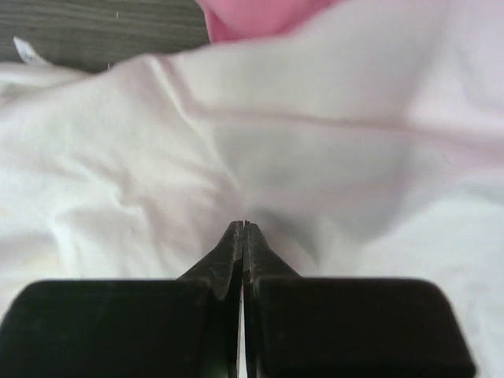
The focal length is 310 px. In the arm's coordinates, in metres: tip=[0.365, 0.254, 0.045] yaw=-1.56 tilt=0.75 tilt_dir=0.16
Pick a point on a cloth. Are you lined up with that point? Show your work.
Cloth: pixel (347, 134)
Going straight down, the gripper lands at: (247, 222)
Offset right in the image: about 0.051 m
Offset up in the image: about 0.046 m
Image right, in the arm's axes = (cos(yaw), sin(yaw)) = (cos(-1.56), sin(-1.56)) = (0.011, -1.000)
Image up, in the arm's axes = (-sin(yaw), cos(yaw)) = (1.000, 0.011)
Move = offset right * image right + offset up * image up = 0.051 * (0.011, -1.000) + 0.046 * (1.000, 0.011) = (0.047, -0.050) m
New position = tip + move = (0.365, 0.254) + (0.047, -0.050) = (0.412, 0.204) m
Length of the move = sqrt(0.047^2 + (-0.050)^2) = 0.069 m
Lined up (within 0.02 m)? 0.069 >= 0.02, so no
